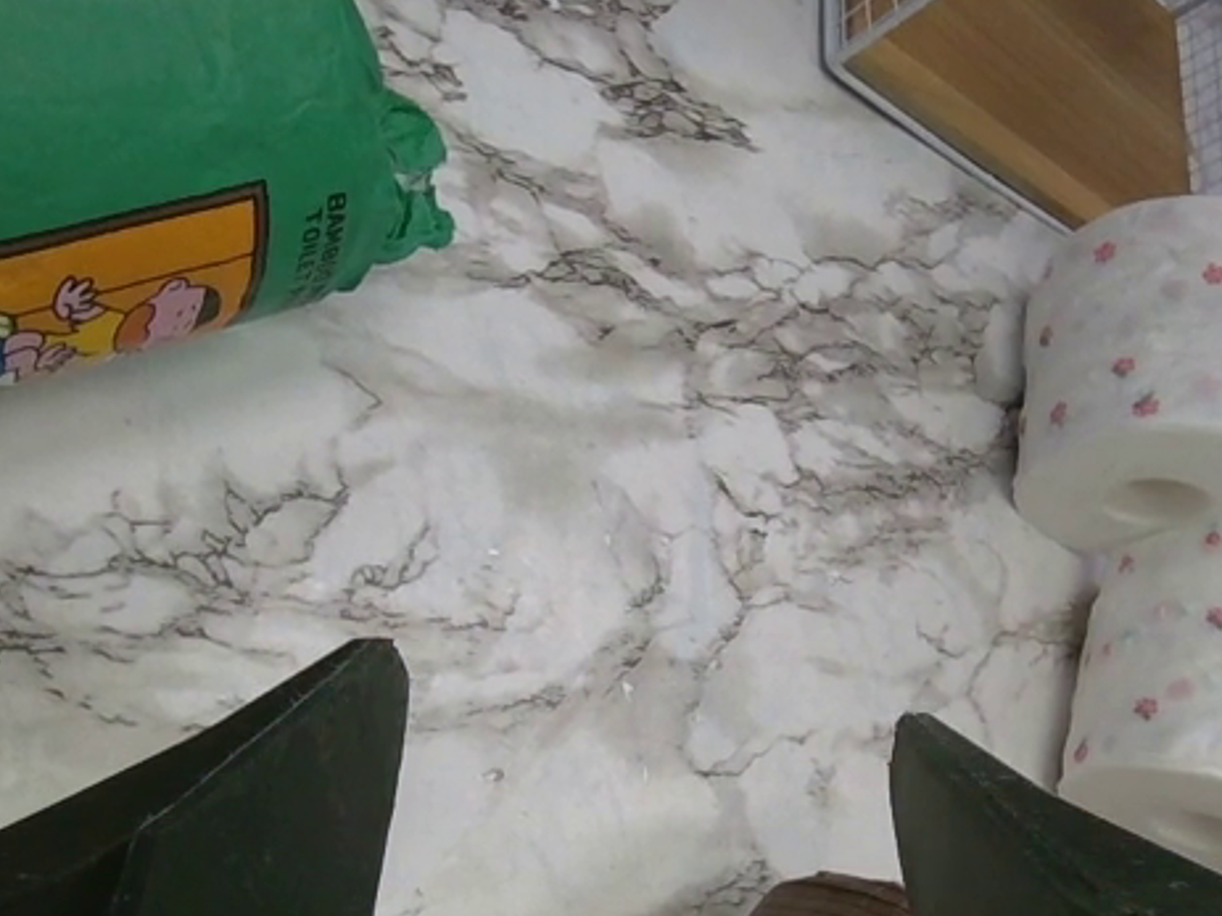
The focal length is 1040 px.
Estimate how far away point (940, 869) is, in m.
0.126
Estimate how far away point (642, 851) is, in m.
0.309
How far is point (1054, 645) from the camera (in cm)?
46.4
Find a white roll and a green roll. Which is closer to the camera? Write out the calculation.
White roll: pixel (1167, 320), depth ≈ 39.9 cm
Green roll: pixel (96, 162), depth ≈ 15.8 cm
Comparison: 15.8 < 39.9
Closer to the camera: green roll
